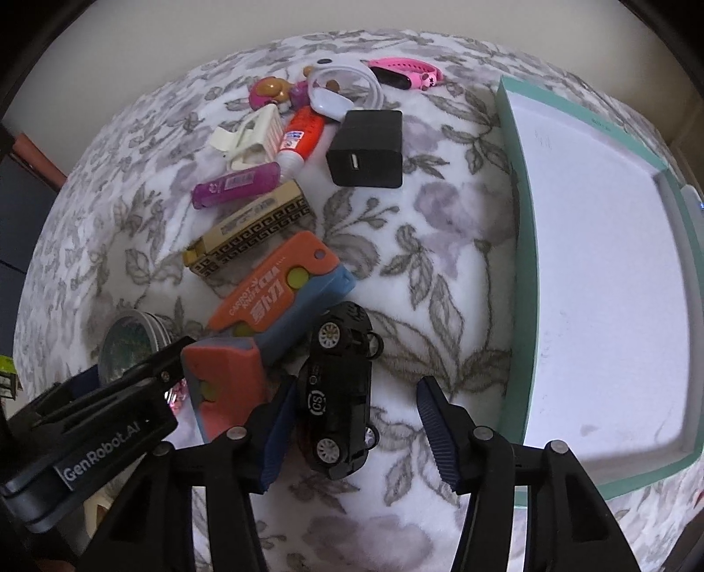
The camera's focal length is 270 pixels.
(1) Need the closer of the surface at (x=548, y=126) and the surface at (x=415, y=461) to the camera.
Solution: the surface at (x=415, y=461)
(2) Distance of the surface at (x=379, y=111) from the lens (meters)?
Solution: around 0.14 m
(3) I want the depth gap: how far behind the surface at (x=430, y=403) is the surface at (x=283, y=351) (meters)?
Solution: around 0.03 m
